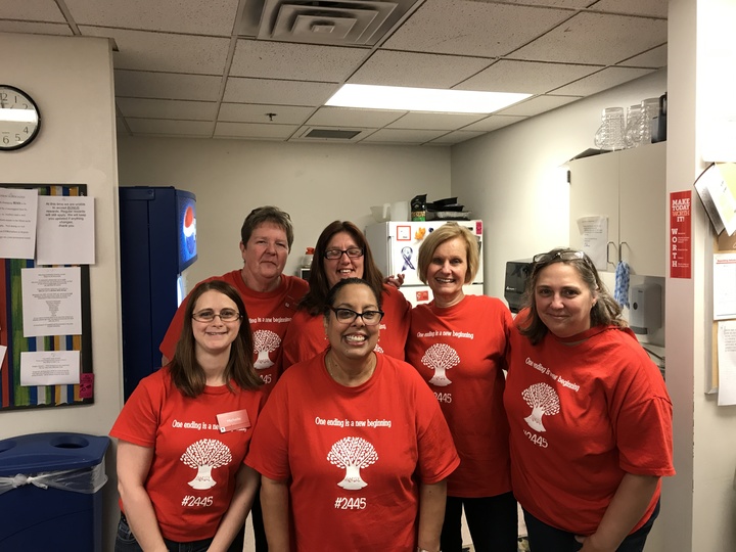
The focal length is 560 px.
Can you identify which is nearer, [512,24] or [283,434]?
[283,434]

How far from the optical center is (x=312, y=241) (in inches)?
208

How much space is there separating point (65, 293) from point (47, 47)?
105 centimetres

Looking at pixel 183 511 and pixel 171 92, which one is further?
pixel 171 92

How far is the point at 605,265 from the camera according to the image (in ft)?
10.1

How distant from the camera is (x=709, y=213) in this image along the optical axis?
1989mm

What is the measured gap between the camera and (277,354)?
2061 mm

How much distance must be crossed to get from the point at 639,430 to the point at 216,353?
1.19 m

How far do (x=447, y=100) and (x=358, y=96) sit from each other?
0.60m

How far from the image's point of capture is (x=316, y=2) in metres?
2.10

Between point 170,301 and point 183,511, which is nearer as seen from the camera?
point 183,511

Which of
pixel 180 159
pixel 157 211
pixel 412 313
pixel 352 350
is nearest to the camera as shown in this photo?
pixel 352 350

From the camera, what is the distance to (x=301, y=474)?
4.91 ft

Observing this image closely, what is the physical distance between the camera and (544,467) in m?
1.61

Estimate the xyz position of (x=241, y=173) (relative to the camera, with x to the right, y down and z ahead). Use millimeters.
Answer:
(-1146, -932, 5059)

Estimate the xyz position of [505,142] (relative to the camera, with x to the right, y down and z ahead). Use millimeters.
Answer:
(1122, -1089, 4551)

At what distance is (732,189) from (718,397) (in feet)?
2.50

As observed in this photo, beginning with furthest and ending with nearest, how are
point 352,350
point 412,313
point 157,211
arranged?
point 157,211 → point 412,313 → point 352,350

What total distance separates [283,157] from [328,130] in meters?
0.74

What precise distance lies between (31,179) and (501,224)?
345cm

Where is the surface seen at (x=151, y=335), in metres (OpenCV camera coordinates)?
(-1.08, 0.30, 2.78)

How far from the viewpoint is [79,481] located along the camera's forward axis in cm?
217

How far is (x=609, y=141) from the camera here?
327cm
